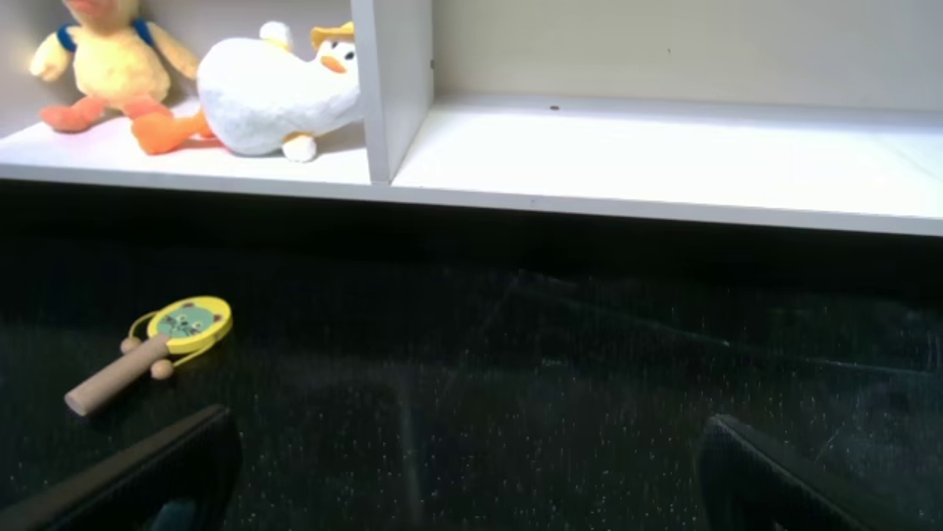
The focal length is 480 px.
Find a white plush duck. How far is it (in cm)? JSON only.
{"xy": [280, 101], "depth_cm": 30.8}
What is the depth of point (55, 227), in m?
0.433
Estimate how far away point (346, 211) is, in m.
0.454
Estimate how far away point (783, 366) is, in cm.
30.6
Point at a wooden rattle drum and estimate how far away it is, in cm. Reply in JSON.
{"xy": [187, 326], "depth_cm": 31.6}
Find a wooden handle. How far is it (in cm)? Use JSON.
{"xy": [103, 385], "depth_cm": 27.2}
